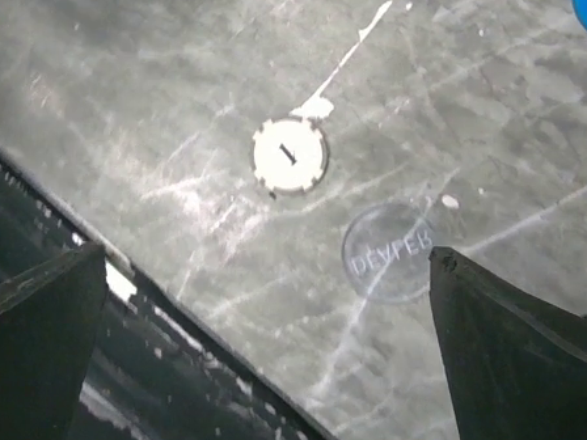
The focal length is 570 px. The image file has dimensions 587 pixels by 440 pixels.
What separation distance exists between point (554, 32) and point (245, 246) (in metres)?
0.18

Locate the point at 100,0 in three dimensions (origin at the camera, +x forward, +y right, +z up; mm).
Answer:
(292, -102, 116)

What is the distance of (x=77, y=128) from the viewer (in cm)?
30.5

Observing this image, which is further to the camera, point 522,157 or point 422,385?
point 422,385

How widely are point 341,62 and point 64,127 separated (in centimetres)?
15.4

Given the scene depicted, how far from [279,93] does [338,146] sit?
0.04m

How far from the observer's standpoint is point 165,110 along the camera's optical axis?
296mm

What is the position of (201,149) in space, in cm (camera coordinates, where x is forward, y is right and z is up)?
(29.6, -4.8, 3.7)

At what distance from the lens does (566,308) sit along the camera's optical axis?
0.28 meters

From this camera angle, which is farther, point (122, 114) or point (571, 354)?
point (122, 114)

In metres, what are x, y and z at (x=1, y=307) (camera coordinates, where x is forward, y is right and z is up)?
(0.097, -0.050, -0.015)

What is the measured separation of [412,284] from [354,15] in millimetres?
137

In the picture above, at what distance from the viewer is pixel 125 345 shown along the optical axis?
0.32 meters

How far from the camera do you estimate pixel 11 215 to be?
0.32m

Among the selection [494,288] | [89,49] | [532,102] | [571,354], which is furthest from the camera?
[89,49]

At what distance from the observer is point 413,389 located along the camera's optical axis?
11.74 inches

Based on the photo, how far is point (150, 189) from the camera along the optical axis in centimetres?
30.4

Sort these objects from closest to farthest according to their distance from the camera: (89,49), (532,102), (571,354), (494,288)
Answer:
(571,354) < (494,288) < (532,102) < (89,49)

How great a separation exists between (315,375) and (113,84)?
188mm

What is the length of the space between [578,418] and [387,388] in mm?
235

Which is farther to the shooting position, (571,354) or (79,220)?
(79,220)

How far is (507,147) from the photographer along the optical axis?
0.27 m

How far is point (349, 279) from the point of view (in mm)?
293
